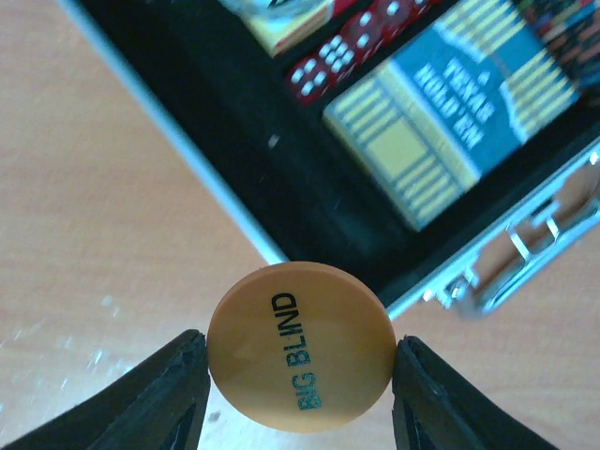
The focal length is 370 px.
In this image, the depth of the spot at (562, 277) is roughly 18.8 centimetres.
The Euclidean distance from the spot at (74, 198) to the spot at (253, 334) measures 13.7 centimetres.
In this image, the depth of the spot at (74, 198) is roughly 17.7 centimetres.
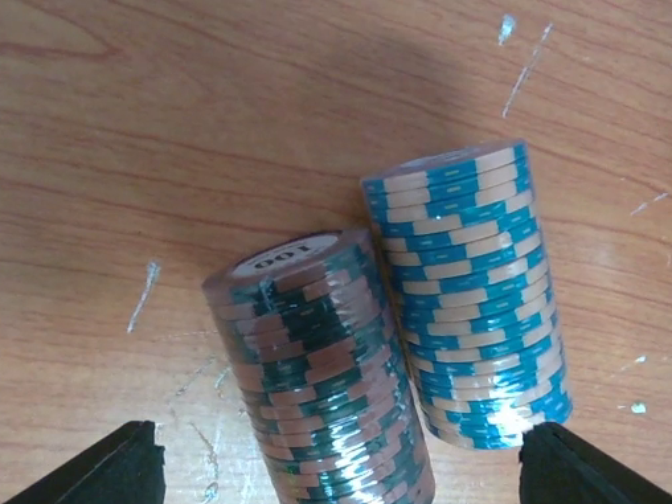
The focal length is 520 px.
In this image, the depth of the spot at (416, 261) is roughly 11.6 centimetres.
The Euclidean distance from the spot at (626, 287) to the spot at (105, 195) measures 16.1 centimetres.
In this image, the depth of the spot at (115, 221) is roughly 12.7 centimetres.
